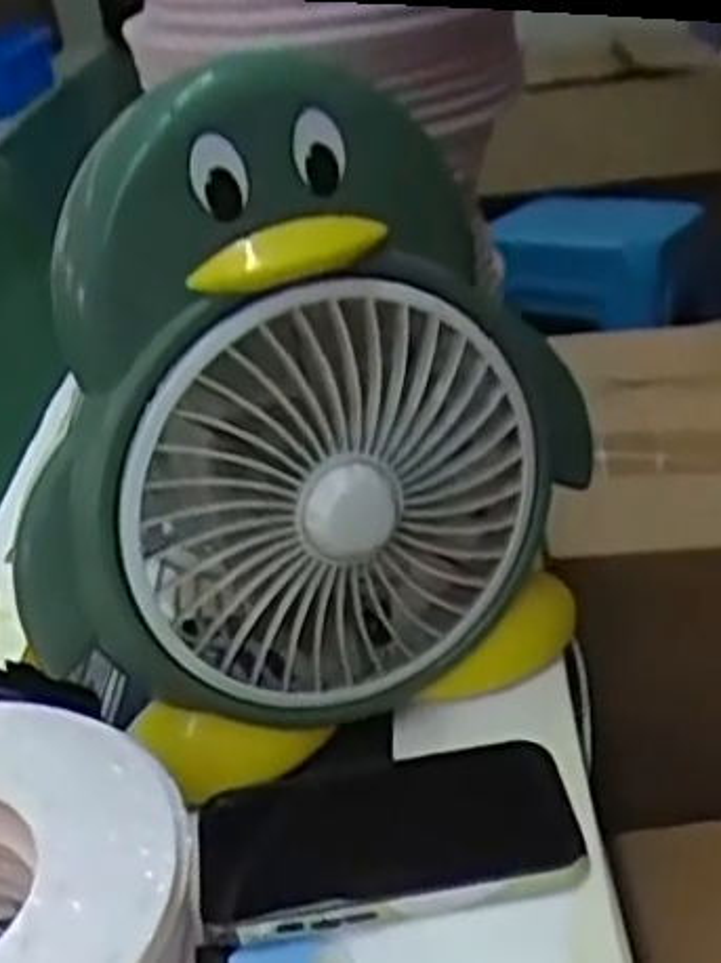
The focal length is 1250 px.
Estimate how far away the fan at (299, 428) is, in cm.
53.4
